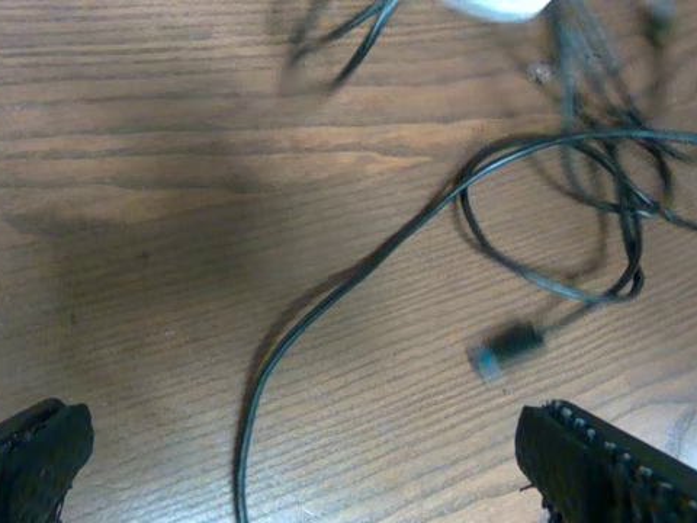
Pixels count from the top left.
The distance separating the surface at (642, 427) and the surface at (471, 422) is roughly 11.1 cm.
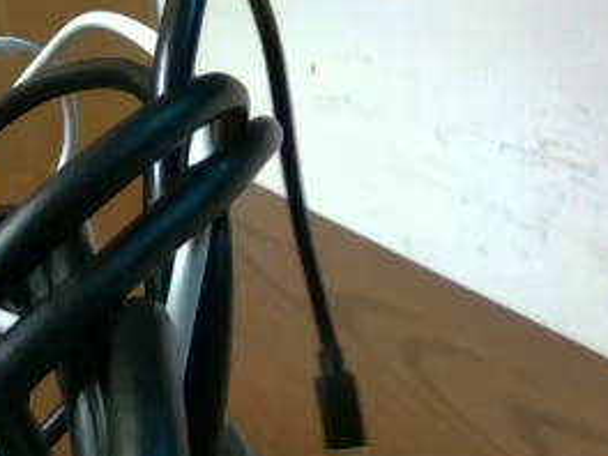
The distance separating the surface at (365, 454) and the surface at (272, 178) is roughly 47.0 cm.
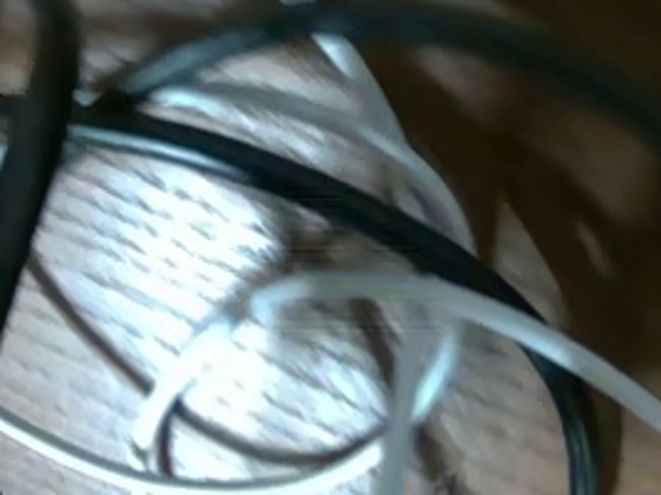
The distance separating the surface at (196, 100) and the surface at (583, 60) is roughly 4.7 cm.
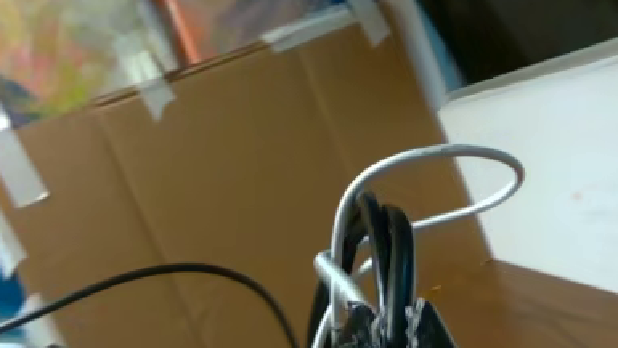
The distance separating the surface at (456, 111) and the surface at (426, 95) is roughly 9.4 cm.
